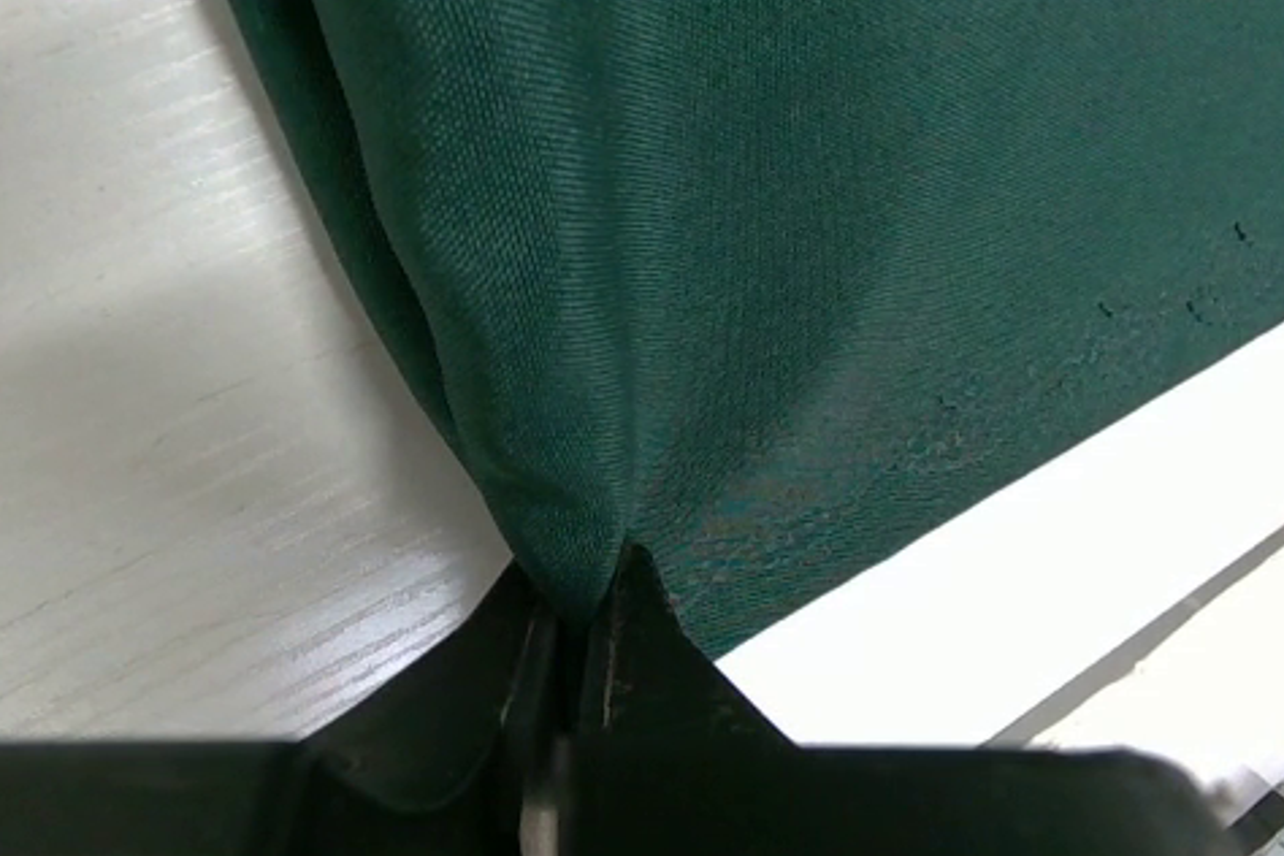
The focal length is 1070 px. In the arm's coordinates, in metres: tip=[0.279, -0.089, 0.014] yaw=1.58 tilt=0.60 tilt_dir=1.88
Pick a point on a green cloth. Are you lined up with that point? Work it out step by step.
Green cloth: at (789, 153)
Where the gripper would land if lowered vertically: (568, 541)
Gap right in the image: about 0.032 m
Gap up in the image: about 0.053 m
Image right, in the arm's axes = (cos(yaw), sin(yaw)) = (cos(1.58), sin(1.58)) = (-0.009, 1.000)
Image up, in the arm's axes = (-sin(yaw), cos(yaw)) = (-1.000, -0.009)
Move = gap right * image right + gap up * image up = 0.032 * (-0.009, 1.000) + 0.053 * (-1.000, -0.009) = (-0.053, 0.032) m
Goal = tip + move = (0.279, -0.089) + (-0.053, 0.032) = (0.226, -0.057) m
Distance to move = sqrt((-0.053)^2 + 0.032^2) = 0.062 m
Lined up (within 0.02 m)? 0.062 >= 0.02, so no
